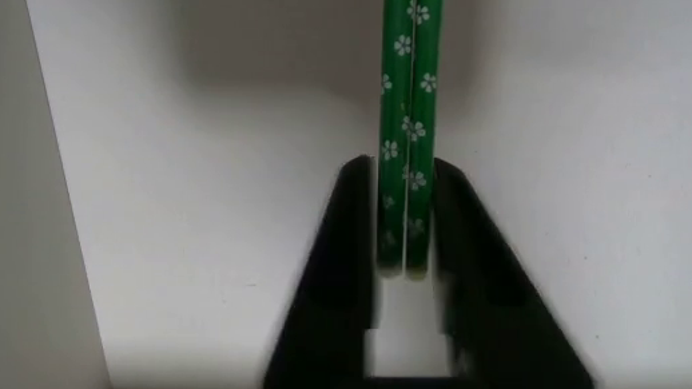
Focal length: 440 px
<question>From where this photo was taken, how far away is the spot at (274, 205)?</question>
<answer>I'd say 16.1 centimeters.</answer>
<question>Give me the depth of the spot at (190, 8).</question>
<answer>Roughly 13.5 centimeters.</answer>
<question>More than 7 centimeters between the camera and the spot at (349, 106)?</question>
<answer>Yep</answer>
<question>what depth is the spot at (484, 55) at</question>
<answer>Somewhere near 13.1 centimeters.</answer>
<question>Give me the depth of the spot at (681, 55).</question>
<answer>Somewhere near 12.9 centimeters.</answer>
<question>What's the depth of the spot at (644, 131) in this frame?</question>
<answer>14.0 centimeters or so.</answer>
